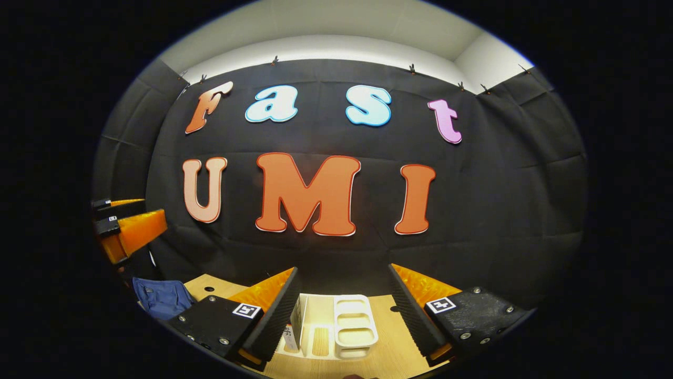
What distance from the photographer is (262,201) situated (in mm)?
550

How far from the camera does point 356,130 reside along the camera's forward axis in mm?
562

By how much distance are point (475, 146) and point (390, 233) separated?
0.647 metres

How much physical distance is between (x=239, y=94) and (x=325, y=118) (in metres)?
0.472

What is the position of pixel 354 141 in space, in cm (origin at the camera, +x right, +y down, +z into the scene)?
(5.6, -20.5, 55.8)

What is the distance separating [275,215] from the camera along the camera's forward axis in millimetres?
549

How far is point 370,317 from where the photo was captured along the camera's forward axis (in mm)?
334

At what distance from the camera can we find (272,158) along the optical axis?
54.1 centimetres

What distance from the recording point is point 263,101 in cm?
56.3

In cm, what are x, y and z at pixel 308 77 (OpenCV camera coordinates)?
(-13.1, -59.0, 57.5)

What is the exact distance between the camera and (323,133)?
557 millimetres

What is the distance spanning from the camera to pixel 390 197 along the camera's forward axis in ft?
1.839

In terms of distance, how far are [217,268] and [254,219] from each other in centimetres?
43.8

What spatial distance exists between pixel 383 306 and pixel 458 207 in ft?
1.864

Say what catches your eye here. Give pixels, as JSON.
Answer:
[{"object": "wooden table", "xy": [389, 341]}, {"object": "blue schoolbag", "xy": [160, 297]}, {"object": "bookshelf", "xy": [356, 322]}]
